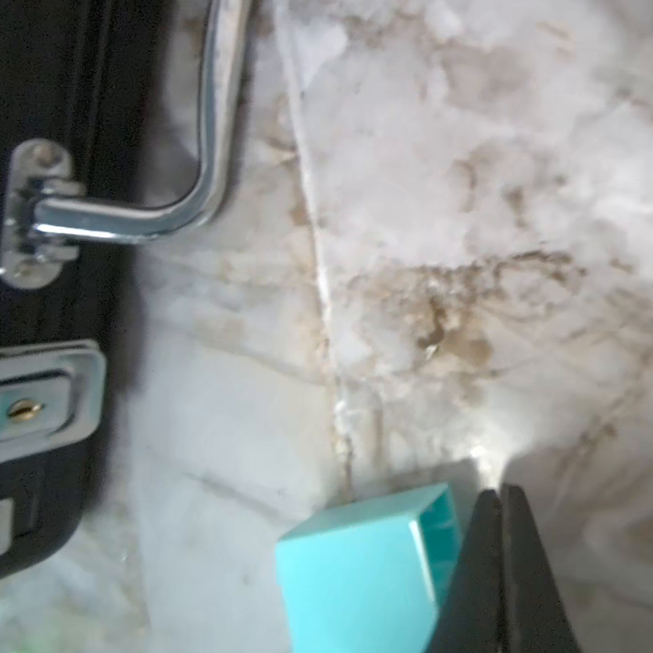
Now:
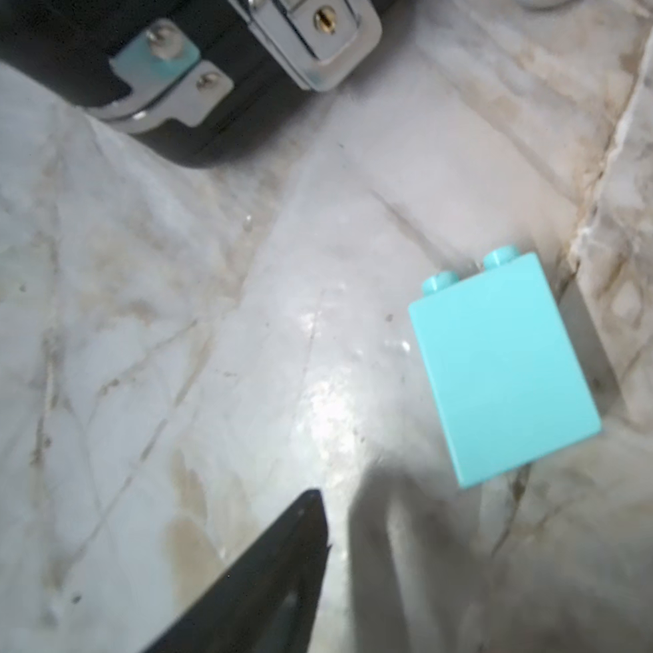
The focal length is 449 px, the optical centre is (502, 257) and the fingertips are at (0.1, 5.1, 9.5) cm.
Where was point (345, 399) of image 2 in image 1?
out of view
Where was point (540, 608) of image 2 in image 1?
out of view
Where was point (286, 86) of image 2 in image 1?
[64, 449]
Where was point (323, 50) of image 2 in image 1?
[49, 422]
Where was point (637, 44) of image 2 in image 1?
[297, 191]
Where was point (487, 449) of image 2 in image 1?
out of view
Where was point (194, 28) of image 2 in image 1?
out of view
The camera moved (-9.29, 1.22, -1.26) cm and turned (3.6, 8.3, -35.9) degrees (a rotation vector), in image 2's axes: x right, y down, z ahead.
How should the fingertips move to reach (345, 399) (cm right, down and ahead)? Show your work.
Match in image 1: out of view, so can't triangulate
Estimated depth ≈ 11.3 cm
Right of the camera ≈ -3.9 cm
Down from the camera ≈ 3.3 cm
Offset = (right, down, depth) - fingertips = (-3.9, 3.3, 11.3) - (0.1, 5.1, 9.5) = (-4.0, -1.8, 1.8) cm
If I closed now, would that point be between the fingertips? no
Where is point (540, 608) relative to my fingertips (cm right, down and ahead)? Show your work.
Match in image 1: out of view, so can't triangulate
Estimated depth ≈ 9.8 cm
Right of the camera ≈ 0.8 cm
Down from the camera ≈ 7.2 cm
Offset = (right, down, depth) - fingertips = (0.8, 7.2, 9.8) - (0.1, 5.1, 9.5) = (0.7, 2.1, 0.3) cm
If I closed now, would that point be between the fingertips? no
